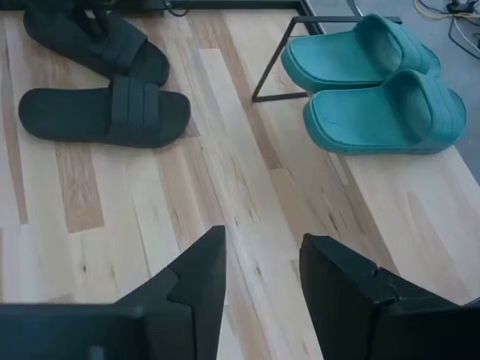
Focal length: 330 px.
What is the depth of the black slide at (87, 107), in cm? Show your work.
Physical size ≈ 23.5 cm
Endpoints: (20, 102), (189, 116)
Size in pixels = √((189 − 20)² + (116 − 102)²) = 170 px
Distance from the camera = focal length × physical size / size in pixels = 330 × 23.5 / 170 = 45.6 cm
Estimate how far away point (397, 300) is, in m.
0.059
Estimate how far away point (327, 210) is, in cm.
54.6
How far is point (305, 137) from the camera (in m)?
0.600
